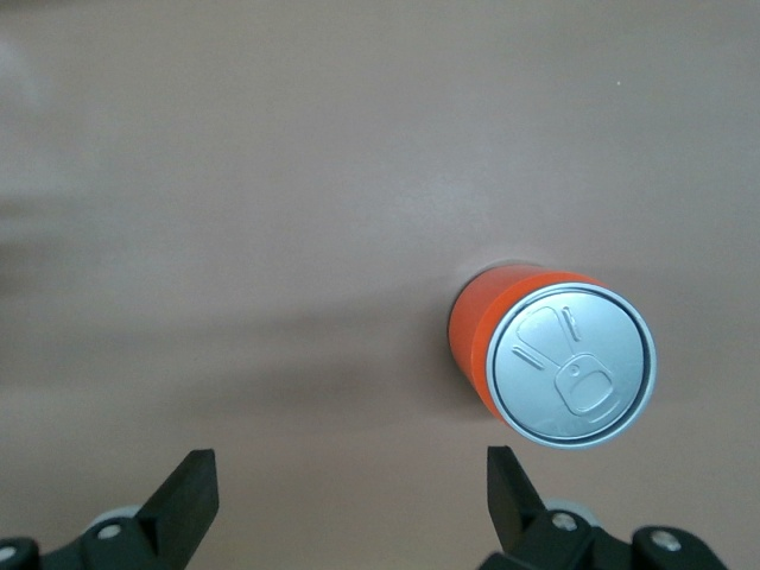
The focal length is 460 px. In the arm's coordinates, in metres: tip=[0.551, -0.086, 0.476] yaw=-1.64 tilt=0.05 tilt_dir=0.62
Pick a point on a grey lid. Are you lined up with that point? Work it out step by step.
Grey lid: at (571, 361)
Going straight down, the gripper lands at: (384, 303)
Offset right in the image ≈ 0.187 m
Offset up in the image ≈ -0.036 m
Image right, in the arm's axes = (cos(yaw), sin(yaw)) = (cos(-1.64), sin(-1.64)) = (-0.069, -0.998)
Image up, in the arm's axes = (-sin(yaw), cos(yaw)) = (0.998, -0.069)
Move = offset right × image right + offset up × image up = 0.187 × (-0.069, -0.998) + (-0.036) × (0.998, -0.069) = (-0.049, -0.184) m
Target = tip + move = (0.551, -0.086) + (-0.049, -0.184) = (0.502, -0.270) m
Length of the move = √((-0.049)² + (-0.184)²) = 0.190 m
Lined up (within 0.02 m)? 0.190 ≥ 0.02, so no
